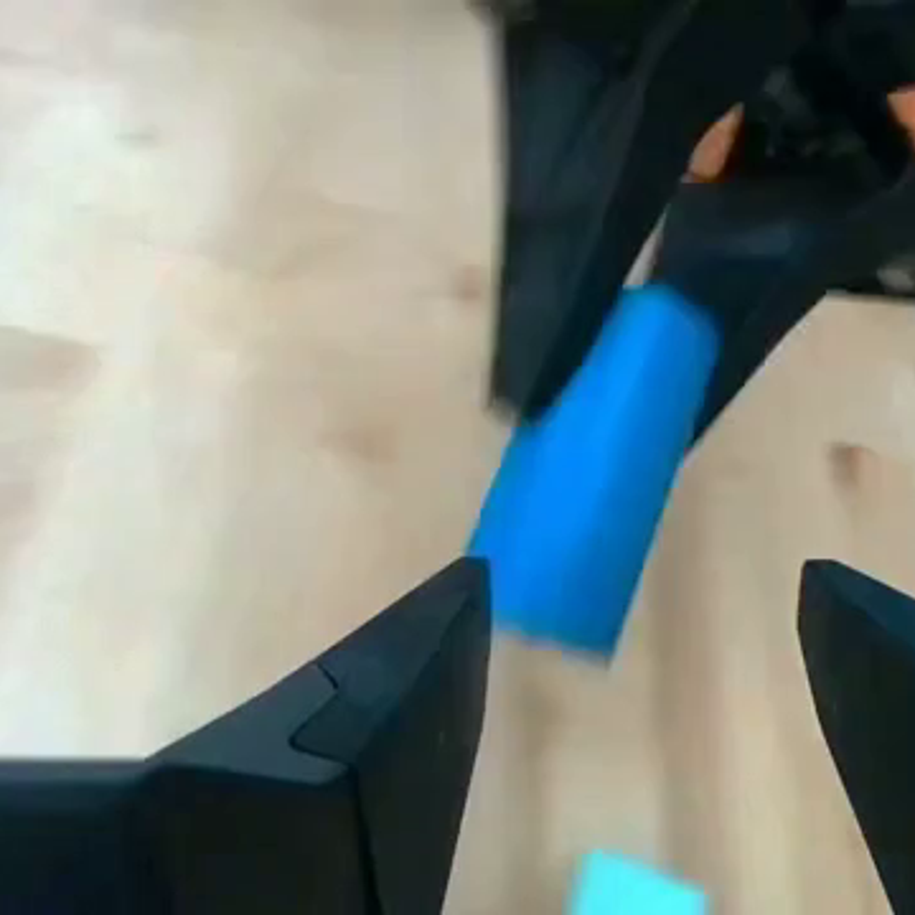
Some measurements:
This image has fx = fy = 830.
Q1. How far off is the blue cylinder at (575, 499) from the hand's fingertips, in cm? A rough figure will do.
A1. 3

